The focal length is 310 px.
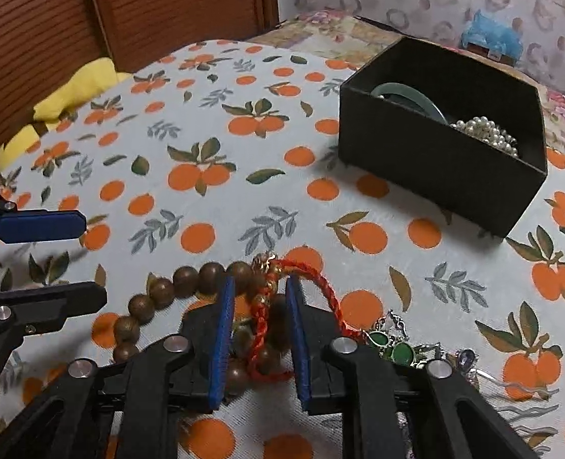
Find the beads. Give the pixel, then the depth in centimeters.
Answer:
(180, 277), 14.9 centimeters

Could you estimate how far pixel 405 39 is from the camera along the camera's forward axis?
216 millimetres

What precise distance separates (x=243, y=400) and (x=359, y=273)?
84 millimetres

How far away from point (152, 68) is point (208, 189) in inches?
10.08

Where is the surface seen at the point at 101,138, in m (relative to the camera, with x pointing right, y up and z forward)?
(-0.168, 0.084, 0.248)

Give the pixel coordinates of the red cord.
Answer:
(314, 280)

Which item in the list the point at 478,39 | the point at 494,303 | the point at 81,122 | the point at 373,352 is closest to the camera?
the point at 373,352

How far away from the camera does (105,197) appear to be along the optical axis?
200 millimetres

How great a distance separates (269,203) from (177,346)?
0.123 meters

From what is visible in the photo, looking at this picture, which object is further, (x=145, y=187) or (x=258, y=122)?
(x=258, y=122)

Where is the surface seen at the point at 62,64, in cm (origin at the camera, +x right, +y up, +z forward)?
(-58.2, 43.2, 59.2)

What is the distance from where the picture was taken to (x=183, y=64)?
33.3cm

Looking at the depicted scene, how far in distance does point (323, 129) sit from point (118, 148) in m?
0.172

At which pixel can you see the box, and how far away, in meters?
(438,165), 0.159 meters

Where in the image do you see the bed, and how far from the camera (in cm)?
(210, 149), 22.3 cm

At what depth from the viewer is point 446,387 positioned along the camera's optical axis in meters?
0.064

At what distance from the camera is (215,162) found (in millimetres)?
214

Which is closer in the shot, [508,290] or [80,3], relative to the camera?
[508,290]

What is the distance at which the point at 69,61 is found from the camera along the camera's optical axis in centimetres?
60.8

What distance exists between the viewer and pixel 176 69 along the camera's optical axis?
32.6 centimetres

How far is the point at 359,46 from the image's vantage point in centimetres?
103.0
